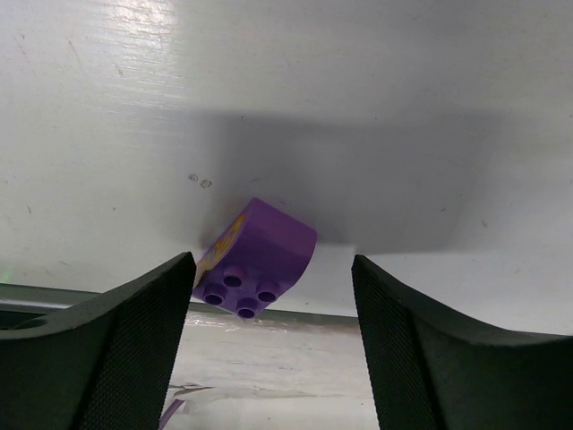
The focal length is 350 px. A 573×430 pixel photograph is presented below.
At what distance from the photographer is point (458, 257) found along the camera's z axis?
153 millimetres

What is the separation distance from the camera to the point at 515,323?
0.609ft

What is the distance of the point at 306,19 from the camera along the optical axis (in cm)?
9.3

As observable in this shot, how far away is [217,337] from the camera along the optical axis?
0.680 feet

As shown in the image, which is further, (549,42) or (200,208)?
(200,208)

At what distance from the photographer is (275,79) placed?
105 mm

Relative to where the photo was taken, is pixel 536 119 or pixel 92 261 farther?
pixel 92 261

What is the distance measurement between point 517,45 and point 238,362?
0.216 m

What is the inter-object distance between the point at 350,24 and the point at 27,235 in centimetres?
16.4

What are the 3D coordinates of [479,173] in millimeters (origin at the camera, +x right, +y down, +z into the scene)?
(69, -16, 123)

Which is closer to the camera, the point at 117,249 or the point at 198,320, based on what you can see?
the point at 117,249

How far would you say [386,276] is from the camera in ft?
0.381

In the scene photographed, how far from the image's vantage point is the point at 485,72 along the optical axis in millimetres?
99

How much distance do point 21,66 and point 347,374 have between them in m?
0.229

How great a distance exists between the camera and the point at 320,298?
7.11 inches

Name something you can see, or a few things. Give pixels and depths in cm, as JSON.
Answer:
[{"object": "purple brick", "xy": [253, 260], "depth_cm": 13.4}]

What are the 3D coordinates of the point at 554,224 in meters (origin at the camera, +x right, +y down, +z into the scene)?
(0.106, 0.003, 0.137)

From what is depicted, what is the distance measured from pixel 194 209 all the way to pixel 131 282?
0.044 meters
